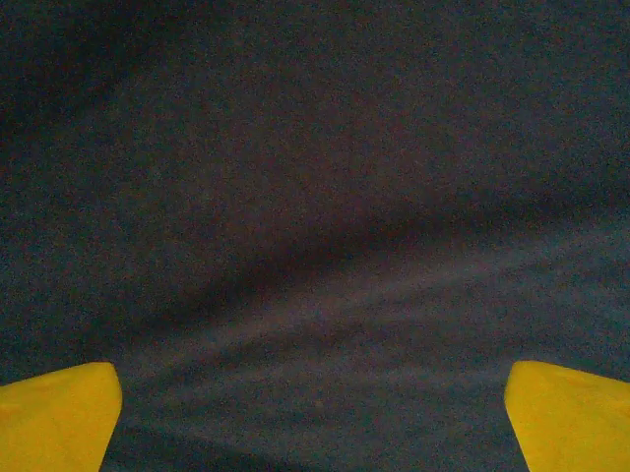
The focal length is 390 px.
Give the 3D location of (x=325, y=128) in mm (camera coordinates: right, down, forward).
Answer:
(6, -38, 136)

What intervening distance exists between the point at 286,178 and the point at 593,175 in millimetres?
127

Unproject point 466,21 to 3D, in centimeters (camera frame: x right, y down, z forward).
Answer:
(5.3, -7.4, 13.0)

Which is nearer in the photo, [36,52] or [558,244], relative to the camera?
[36,52]

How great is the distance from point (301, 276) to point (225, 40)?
0.087m

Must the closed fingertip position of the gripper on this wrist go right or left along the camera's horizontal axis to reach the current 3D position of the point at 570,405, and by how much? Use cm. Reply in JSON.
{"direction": "right", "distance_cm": 4.9}

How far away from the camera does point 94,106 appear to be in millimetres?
120

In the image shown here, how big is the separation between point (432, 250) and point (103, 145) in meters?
0.127

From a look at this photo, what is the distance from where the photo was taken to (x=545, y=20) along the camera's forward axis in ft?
0.440

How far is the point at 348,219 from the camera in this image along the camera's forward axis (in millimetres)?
148

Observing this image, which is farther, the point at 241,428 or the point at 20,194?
the point at 241,428

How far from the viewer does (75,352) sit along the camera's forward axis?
0.146 m

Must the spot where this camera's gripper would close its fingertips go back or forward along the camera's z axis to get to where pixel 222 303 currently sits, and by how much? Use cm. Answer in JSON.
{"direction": "forward", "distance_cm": 5.8}

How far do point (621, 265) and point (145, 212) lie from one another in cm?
20.4

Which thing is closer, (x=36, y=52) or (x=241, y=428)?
(x=36, y=52)

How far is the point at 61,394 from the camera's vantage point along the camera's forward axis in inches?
2.91

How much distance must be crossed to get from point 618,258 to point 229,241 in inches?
6.75

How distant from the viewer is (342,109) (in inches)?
5.29

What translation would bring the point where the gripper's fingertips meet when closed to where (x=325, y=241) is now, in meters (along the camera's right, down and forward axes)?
(0.005, -0.034, 0.057)

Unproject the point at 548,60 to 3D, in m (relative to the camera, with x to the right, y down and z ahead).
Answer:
(0.087, -0.064, 0.139)

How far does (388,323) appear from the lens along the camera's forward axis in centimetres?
16.7

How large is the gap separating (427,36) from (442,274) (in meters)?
0.092

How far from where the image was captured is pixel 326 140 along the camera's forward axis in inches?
5.39

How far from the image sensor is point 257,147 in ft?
0.440

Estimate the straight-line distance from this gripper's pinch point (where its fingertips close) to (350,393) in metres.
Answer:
0.092
